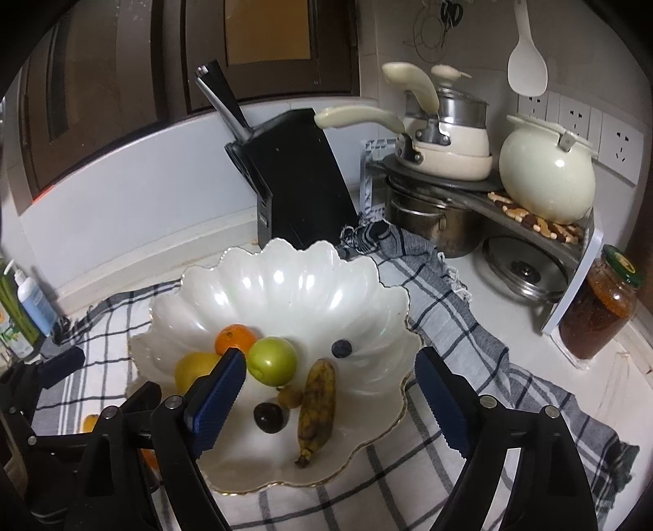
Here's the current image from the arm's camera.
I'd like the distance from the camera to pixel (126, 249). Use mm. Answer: Depth: 361 mm.
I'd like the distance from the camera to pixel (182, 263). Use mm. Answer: Depth: 419 mm.
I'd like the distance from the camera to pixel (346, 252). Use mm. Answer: Depth: 406 mm.
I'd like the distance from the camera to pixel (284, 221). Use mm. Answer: Depth: 357 mm.
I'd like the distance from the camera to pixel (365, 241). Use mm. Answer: Depth: 393 mm.
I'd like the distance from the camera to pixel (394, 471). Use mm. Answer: Depth: 167 mm.
